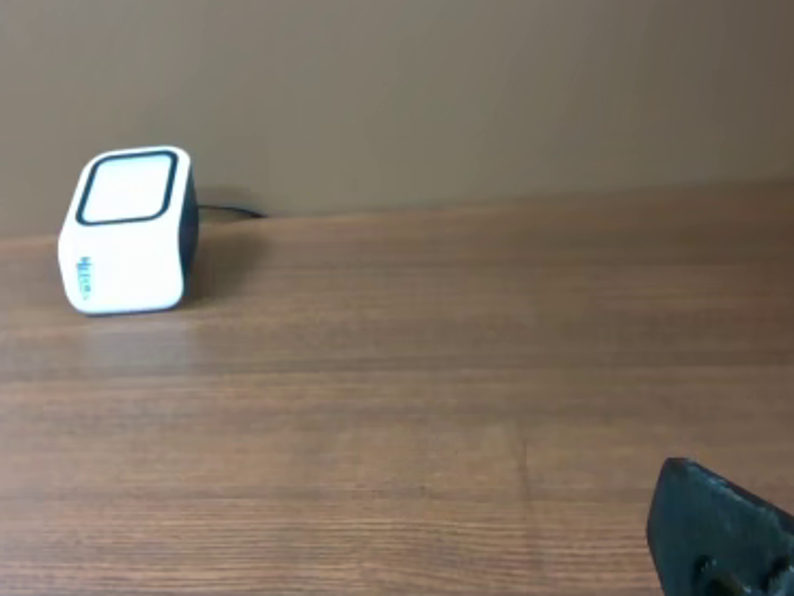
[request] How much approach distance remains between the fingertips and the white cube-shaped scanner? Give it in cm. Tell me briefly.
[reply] About 37.9 cm.
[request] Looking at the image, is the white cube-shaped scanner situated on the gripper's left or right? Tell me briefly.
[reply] Looks like left.
